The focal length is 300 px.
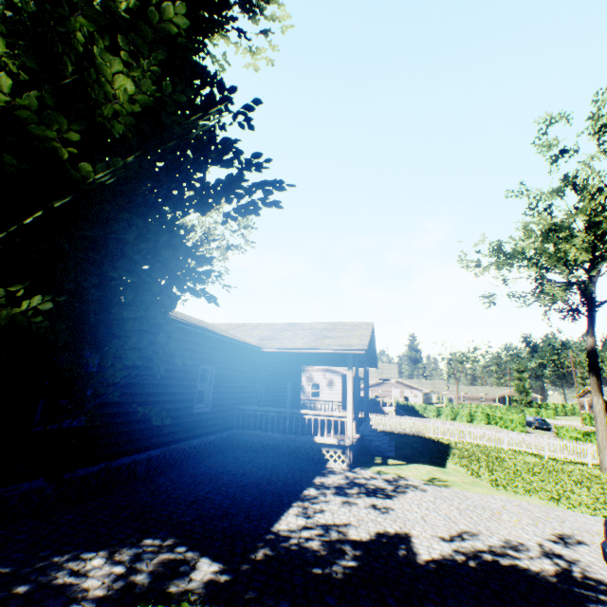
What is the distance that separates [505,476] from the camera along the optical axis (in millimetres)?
13352

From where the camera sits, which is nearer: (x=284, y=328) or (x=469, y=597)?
(x=469, y=597)

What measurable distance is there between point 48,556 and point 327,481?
691 centimetres

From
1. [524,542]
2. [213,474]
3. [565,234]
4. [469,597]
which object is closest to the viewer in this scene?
[469,597]

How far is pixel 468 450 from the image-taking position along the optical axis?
18469 millimetres

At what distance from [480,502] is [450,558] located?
4.54 metres

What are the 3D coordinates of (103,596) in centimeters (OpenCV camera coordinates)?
(-252, 369, 383)

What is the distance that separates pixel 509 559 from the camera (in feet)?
20.2

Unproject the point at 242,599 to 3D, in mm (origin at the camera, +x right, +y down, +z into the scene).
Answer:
(-823, 3986, 4082)

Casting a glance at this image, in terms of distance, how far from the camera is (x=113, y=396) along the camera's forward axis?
2363 millimetres

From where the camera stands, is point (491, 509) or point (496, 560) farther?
point (491, 509)

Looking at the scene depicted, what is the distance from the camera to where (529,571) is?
5.78 metres

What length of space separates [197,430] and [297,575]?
267 inches

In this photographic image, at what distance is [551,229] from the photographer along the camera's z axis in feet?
56.2

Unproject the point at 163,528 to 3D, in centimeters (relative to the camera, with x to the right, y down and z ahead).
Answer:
(-255, 411, 554)

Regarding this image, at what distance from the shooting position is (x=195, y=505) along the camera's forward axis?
659cm

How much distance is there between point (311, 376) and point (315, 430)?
54.1 ft

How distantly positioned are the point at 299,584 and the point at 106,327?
4.99 metres

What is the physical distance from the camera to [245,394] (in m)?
14.0

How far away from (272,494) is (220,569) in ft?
10.8

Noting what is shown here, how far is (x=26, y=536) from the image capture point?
16.3 feet

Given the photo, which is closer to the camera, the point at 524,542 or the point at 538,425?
the point at 524,542

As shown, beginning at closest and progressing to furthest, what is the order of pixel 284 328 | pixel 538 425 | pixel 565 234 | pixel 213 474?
pixel 213 474 → pixel 284 328 → pixel 565 234 → pixel 538 425
